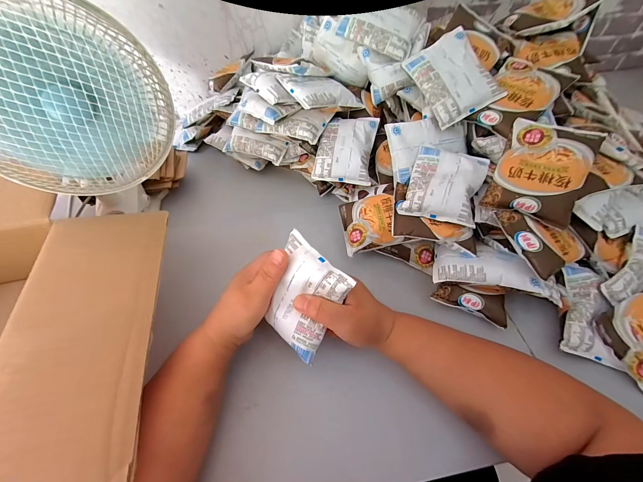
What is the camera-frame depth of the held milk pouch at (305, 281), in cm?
30.2
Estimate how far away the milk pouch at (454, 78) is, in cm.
40.8
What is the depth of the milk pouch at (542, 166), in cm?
35.1
